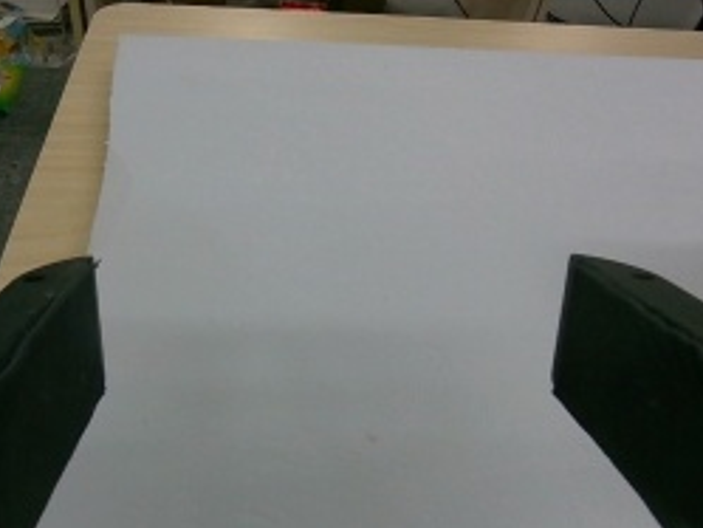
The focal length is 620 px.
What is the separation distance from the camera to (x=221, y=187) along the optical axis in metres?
0.258

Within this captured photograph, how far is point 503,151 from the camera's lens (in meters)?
0.307

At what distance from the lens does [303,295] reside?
222 mm

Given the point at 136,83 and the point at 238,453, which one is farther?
the point at 136,83

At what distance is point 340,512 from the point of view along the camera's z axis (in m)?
0.169

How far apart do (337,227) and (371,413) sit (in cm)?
8.5

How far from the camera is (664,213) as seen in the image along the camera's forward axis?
289 mm

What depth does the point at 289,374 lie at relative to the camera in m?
0.198

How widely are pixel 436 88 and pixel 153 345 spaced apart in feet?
0.720

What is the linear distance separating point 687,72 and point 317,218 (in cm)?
28.1

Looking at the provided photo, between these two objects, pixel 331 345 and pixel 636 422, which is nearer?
pixel 636 422

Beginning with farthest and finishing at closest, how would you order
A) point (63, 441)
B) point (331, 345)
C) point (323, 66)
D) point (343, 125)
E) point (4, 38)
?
point (4, 38)
point (323, 66)
point (343, 125)
point (331, 345)
point (63, 441)

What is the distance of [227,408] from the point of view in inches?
7.32

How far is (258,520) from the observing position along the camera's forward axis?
16.4 centimetres

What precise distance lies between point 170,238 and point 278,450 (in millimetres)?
96

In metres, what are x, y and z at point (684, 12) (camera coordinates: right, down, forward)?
(1.046, -0.798, 2.038)

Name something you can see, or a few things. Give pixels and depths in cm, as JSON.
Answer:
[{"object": "white sheet", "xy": [419, 190], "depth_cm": 27.6}]

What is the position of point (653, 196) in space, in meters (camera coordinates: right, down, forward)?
(0.137, -0.031, 0.297)
